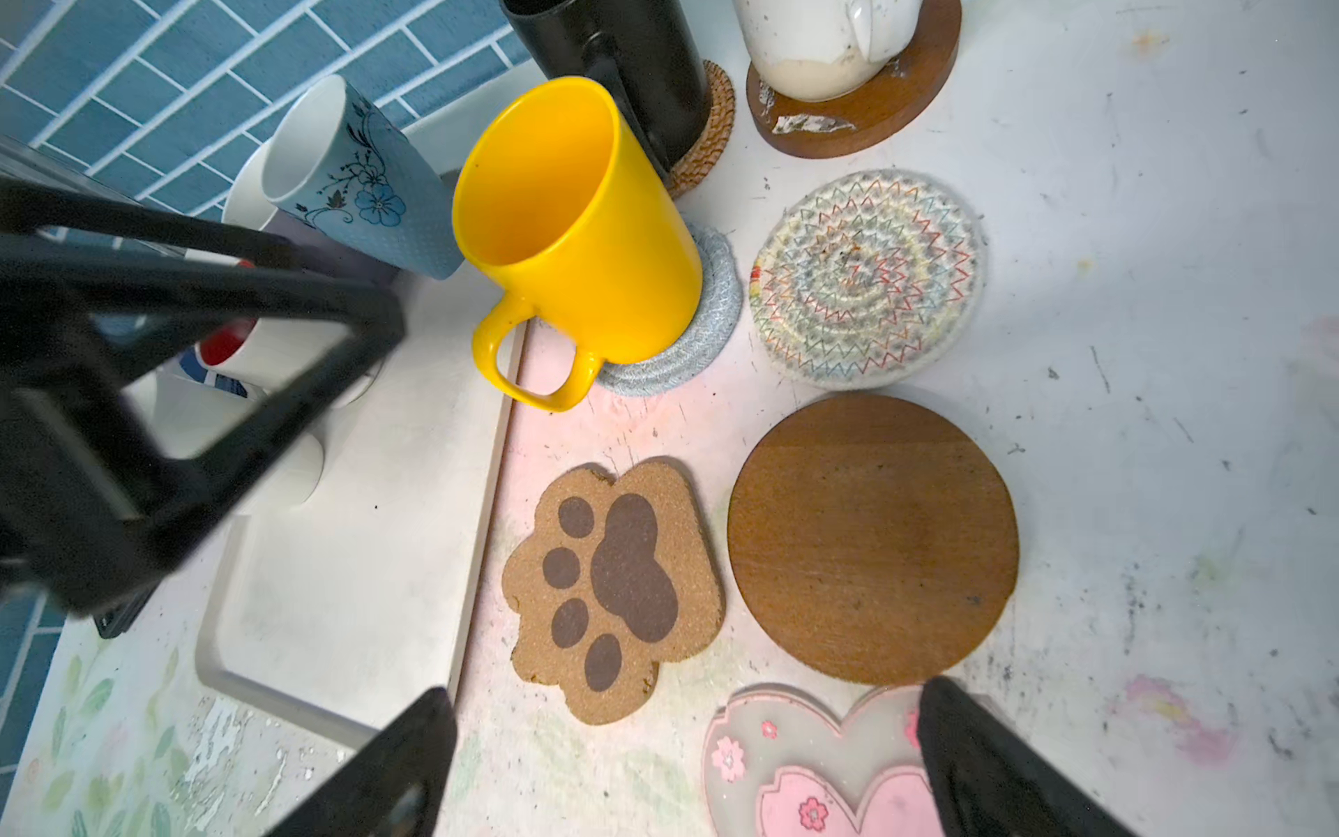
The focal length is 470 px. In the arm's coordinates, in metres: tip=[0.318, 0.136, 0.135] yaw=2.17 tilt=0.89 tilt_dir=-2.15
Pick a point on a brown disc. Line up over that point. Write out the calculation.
Brown disc: at (872, 533)
Spot straight below the gripper: (794, 660)
Gap right in the image ≈ 0.035 m
Gap up in the image ≈ 0.045 m
Image right, in the arm's axes = (cos(yaw), sin(yaw)) = (cos(2.17), sin(2.17)) = (-0.564, 0.826)
Image up, in the arm's axes = (-sin(yaw), cos(yaw)) = (-0.826, -0.564)
Move = gap right × image right + gap up × image up = 0.035 × (-0.564, 0.826) + 0.045 × (-0.826, -0.564) = (-0.057, 0.004) m
Goal = tip + move = (0.318, 0.136) + (-0.057, 0.004) = (0.261, 0.140) m
Distance to move = √((-0.057)² + 0.004²) = 0.057 m
Lined up to begin with (within 0.02 m)? 0.057 ≥ 0.02, so no
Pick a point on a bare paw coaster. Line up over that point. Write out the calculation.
Bare paw coaster: at (611, 588)
Spot straight below the gripper: (794, 660)
Gap right in the image ≈ -0.090 m
Gap up in the image ≈ 0.028 m
Image right, in the arm's axes = (cos(yaw), sin(yaw)) = (cos(2.17), sin(2.17)) = (-0.564, 0.826)
Image up, in the arm's axes = (-sin(yaw), cos(yaw)) = (-0.826, -0.564)
Move = gap right × image right + gap up × image up = -0.090 × (-0.564, 0.826) + 0.028 × (-0.826, -0.564) = (0.028, -0.090) m
Goal = tip + move = (0.318, 0.136) + (0.028, -0.090) = (0.346, 0.046) m
Distance to move = √(0.028² + (-0.090)²) = 0.094 m
Lined up to begin with (within 0.02 m)? 0.094 ≥ 0.02, so no
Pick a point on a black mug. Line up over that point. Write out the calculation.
Black mug: at (616, 42)
Spot straight below the gripper: (794, 660)
Gap right in the image ≈ -0.047 m
Gap up in the image ≈ 0.257 m
Image right, in the arm's axes = (cos(yaw), sin(yaw)) = (cos(2.17), sin(2.17)) = (-0.564, 0.826)
Image up, in the arm's axes = (-sin(yaw), cos(yaw)) = (-0.826, -0.564)
Move = gap right × image right + gap up × image up = -0.047 × (-0.564, 0.826) + 0.257 × (-0.826, -0.564) = (-0.186, -0.184) m
Goal = tip + move = (0.318, 0.136) + (-0.186, -0.184) = (0.132, -0.048) m
Distance to move = √((-0.186)² + (-0.184)²) = 0.262 m
Lined up to begin with (within 0.02 m)? 0.262 ≥ 0.02, so no
